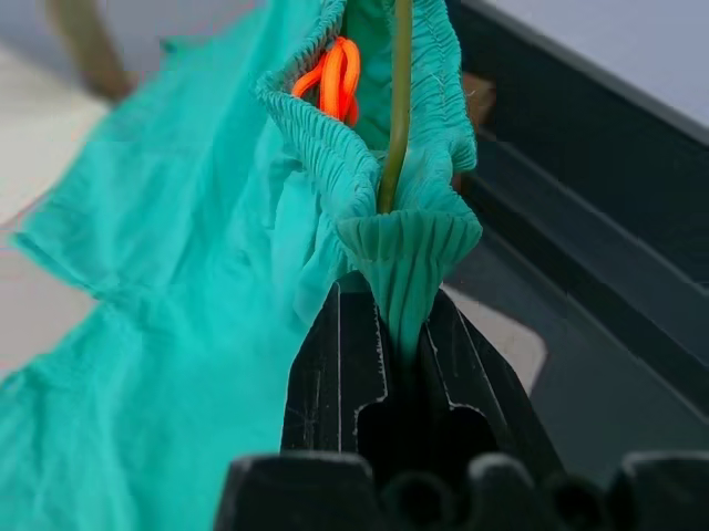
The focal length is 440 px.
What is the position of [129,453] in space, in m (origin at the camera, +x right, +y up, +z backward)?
(-0.119, -0.102, -0.236)

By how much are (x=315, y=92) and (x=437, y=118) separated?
47 millimetres

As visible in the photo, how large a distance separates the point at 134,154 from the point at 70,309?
127 mm

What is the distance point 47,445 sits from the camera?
0.24 metres

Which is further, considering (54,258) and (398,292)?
(54,258)

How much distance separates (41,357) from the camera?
276 millimetres

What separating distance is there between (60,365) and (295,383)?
0.26 metres

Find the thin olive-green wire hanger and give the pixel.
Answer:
(401, 106)

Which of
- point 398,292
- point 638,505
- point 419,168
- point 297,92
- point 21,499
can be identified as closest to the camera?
point 638,505

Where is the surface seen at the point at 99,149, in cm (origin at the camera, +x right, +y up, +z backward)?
(-20.1, 9.3, -34.9)

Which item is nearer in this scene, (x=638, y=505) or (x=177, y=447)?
(x=638, y=505)

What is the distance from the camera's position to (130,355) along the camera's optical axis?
10.18 inches

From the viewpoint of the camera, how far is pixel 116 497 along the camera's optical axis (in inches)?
8.92

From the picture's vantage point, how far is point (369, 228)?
0.07 metres

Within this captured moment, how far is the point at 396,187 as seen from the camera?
0.09 metres

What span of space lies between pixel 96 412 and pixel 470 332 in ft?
0.82

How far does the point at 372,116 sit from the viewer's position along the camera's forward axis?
14.7 cm

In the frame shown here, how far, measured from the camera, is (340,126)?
105 millimetres
